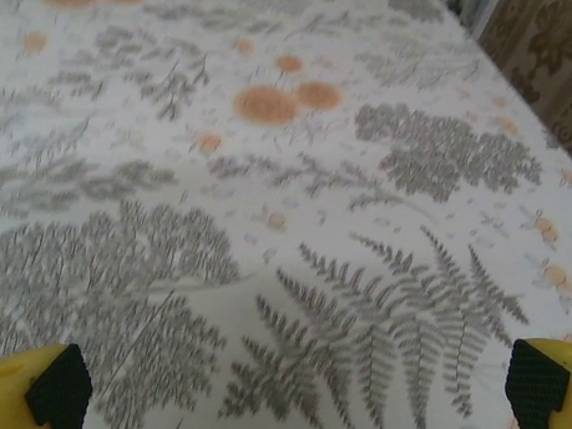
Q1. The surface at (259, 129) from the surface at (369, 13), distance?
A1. 7.9 in

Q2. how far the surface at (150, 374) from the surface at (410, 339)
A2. 4.5 in

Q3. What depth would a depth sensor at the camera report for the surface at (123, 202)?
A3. 9.6 in

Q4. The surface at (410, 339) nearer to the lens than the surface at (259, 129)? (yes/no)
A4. Yes

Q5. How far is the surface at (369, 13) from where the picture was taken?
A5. 16.7 in

